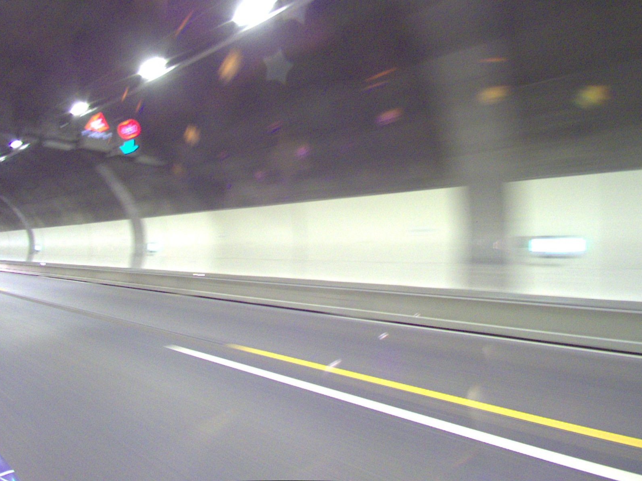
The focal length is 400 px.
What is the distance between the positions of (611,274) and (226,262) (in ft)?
46.3

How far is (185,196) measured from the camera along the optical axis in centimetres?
1975

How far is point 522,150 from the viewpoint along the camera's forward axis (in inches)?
424

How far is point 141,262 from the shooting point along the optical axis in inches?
915

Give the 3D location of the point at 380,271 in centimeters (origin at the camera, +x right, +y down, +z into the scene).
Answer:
(198, 100, 1364)

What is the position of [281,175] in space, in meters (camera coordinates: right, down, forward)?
(-1.59, -2.48, 15.67)

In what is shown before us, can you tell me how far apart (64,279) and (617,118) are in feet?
64.8

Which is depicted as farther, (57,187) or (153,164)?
(57,187)

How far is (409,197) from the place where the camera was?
13.0m

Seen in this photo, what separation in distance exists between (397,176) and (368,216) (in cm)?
175

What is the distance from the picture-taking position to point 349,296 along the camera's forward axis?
797cm

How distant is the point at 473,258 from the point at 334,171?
17.6 feet

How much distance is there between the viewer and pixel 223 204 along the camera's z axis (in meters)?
18.4

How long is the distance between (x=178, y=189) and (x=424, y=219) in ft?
41.0

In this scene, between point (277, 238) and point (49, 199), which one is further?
point (49, 199)

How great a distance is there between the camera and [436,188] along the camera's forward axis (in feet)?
40.9

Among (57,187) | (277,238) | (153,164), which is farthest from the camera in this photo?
(57,187)

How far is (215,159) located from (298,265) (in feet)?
18.9

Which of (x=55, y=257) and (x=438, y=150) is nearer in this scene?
(x=438, y=150)

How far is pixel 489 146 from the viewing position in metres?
11.2

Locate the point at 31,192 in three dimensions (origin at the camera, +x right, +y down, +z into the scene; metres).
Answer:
(-22.71, -3.69, 29.72)

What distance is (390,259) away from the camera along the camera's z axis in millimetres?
13548

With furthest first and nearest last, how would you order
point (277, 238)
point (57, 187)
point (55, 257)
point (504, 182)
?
point (55, 257) > point (57, 187) > point (277, 238) > point (504, 182)
